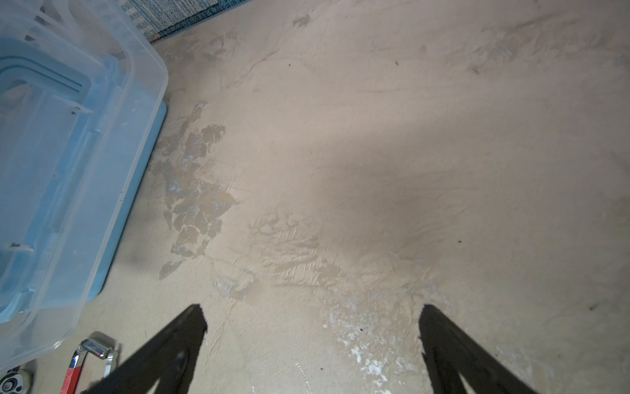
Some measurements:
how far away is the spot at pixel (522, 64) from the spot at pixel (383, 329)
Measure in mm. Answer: 216
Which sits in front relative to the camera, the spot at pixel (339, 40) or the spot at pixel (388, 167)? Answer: spot at pixel (388, 167)
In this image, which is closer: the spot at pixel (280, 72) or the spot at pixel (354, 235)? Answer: spot at pixel (354, 235)
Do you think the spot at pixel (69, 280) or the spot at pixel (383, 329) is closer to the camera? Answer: spot at pixel (383, 329)
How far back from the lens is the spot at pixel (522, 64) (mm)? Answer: 172
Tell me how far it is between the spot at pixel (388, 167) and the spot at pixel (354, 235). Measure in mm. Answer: 61
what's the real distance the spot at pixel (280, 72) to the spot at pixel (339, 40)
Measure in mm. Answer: 72
